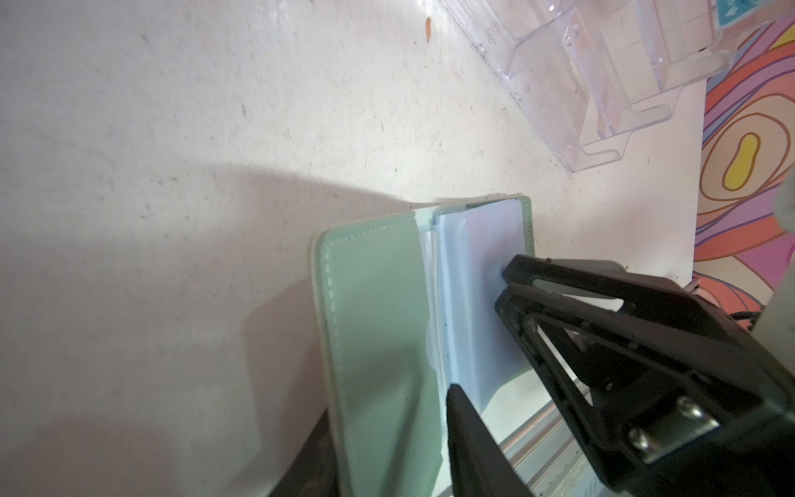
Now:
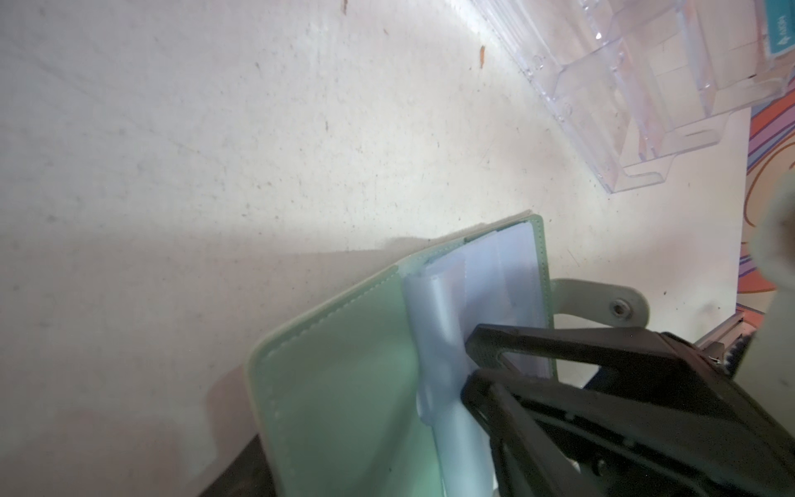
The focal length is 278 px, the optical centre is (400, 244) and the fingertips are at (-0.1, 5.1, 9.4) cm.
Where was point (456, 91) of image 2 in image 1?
[400, 68]
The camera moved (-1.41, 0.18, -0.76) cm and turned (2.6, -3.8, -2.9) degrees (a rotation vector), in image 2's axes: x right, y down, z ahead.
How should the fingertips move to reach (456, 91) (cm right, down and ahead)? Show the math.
Match in image 1: (400, 68)
Lens distortion: small
Without the rotation = (400, 68) rotated by (-2.6, 3.8, 2.9) degrees = (427, 85)
Shift in x = 427 − 456 = -29 px
Pixels from centre = 427 − 400 = 27 px
Depth = (focal length × move right − pixels from centre × move ahead) ÷ shift = (278 × (-1.41) − 27 × (-0.76)) ÷ (-29) = (-391.98 − (-20.52)) ÷ (-29) = -371.46 ÷ (-29) = 12.8 cm
Right of the camera ≈ 2.6 cm
Down from the camera ≈ -6.6 cm
From the fingertips = (right, down, depth) − fingertips = (2.6, -6.6, 12.8) − (-0.1, 5.1, 9.4) = (2.7, -11.7, 3.4) cm
Between the fingers? no
